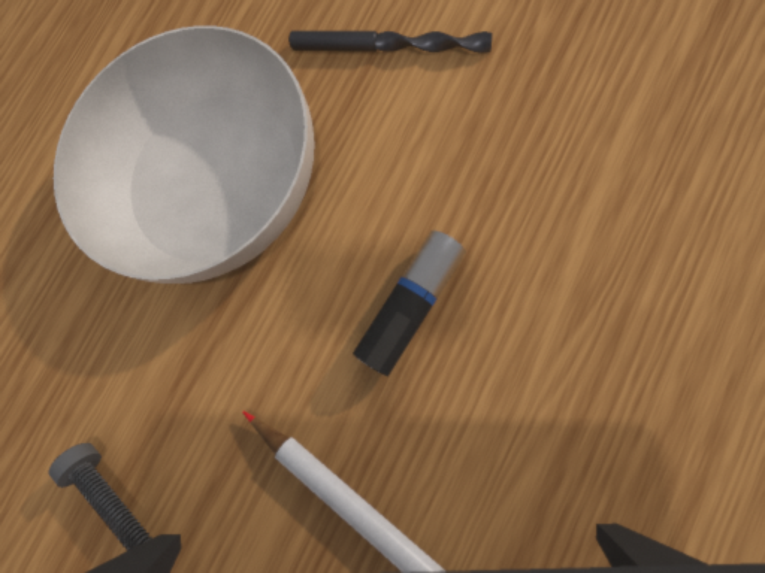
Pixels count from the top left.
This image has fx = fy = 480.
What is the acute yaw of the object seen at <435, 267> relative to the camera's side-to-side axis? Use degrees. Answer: 57
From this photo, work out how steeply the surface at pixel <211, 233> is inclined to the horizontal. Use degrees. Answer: 0
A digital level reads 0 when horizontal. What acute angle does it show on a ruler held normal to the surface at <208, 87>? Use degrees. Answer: 49
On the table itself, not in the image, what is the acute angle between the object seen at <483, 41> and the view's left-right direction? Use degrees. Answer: 9
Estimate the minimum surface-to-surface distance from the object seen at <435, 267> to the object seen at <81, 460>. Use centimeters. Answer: 9.0
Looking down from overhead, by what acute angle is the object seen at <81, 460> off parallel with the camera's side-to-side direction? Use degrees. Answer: 41
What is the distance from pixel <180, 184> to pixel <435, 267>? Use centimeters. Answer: 11.2
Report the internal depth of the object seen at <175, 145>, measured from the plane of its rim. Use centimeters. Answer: 2.5
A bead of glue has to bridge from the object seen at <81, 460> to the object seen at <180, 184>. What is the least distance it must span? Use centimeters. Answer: 6.2
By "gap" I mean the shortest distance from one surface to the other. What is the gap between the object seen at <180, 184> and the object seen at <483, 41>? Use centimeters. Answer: 1.8
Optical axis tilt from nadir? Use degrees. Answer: 16
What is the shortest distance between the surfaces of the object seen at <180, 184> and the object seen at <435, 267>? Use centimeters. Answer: 4.3
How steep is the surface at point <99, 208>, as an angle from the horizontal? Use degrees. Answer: 58
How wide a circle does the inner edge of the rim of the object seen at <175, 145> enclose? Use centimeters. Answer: 9.5
